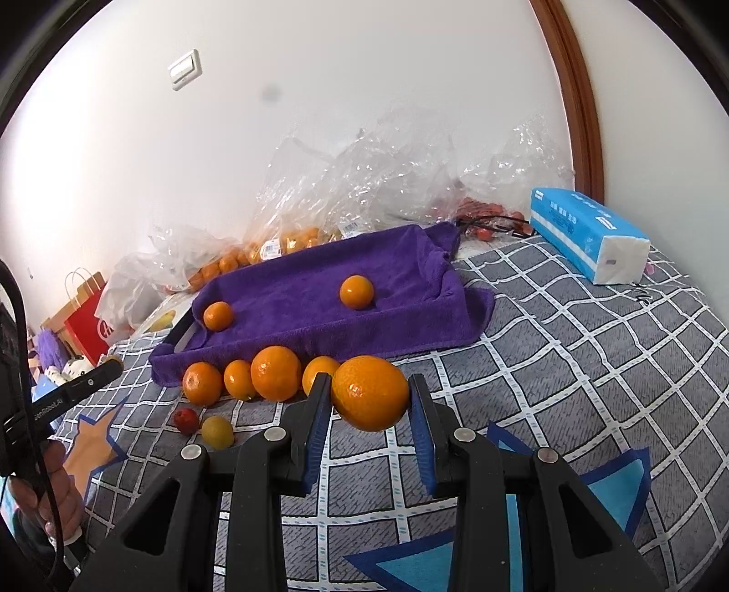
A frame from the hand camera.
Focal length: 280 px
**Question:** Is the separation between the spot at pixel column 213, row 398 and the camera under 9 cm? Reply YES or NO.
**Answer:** NO

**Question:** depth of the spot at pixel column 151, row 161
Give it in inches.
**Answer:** 18.5 in

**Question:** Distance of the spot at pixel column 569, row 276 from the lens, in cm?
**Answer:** 22.3 cm

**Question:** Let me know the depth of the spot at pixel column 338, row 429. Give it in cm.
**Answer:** 17.2 cm

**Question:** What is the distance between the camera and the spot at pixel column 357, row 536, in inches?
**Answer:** 4.2 in

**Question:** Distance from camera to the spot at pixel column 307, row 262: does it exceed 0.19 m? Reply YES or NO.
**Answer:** YES

